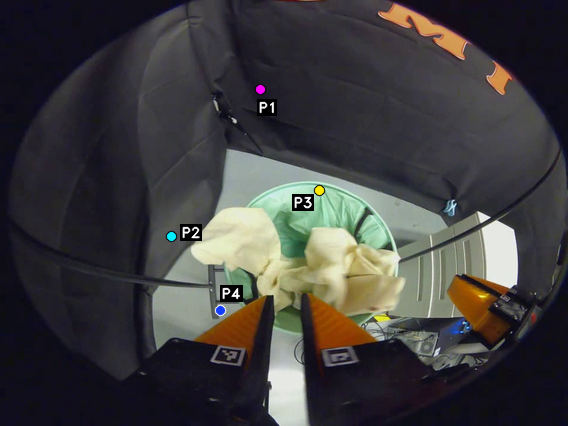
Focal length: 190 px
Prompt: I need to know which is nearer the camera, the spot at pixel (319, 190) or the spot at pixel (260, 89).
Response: the spot at pixel (319, 190)

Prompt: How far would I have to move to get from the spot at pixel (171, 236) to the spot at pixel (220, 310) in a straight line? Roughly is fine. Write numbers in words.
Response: forty-one centimetres

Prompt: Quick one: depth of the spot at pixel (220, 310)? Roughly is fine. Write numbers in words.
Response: sixty-six centimetres

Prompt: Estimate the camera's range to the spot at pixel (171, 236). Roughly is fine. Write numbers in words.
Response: seventy-two centimetres

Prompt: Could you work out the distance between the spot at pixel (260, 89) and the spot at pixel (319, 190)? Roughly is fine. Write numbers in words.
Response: sixty-two centimetres

